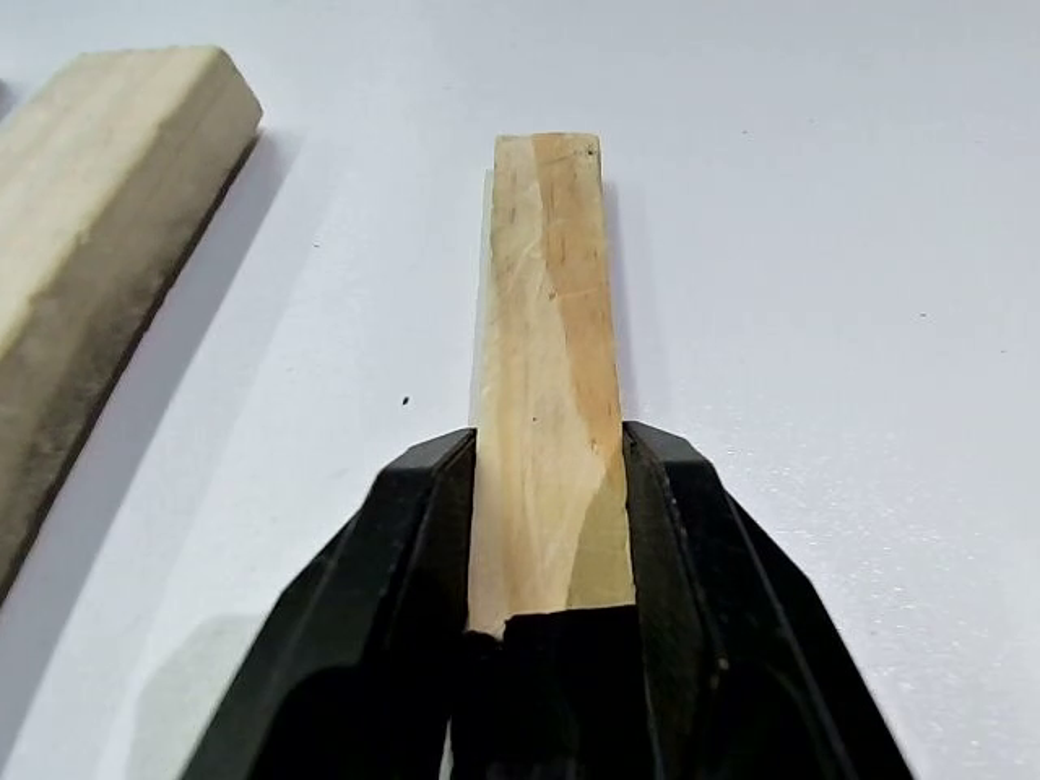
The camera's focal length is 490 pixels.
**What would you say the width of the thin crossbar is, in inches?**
1.1

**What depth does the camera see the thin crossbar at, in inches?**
4.4

